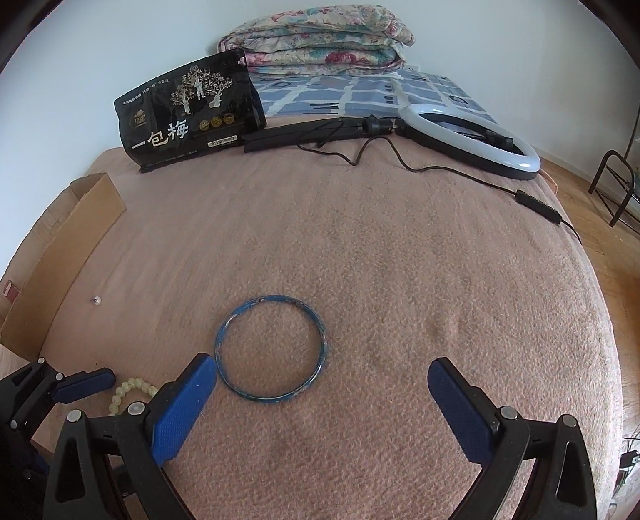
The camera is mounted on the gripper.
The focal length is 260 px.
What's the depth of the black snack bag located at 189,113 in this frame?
11.7 in or so.
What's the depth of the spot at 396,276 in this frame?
6.9 in or so.
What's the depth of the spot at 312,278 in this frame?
7.0 in or so.
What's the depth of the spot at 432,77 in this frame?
35.2 in or so.
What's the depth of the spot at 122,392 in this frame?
4.8 in or so.
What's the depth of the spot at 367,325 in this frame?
6.0 in or so.
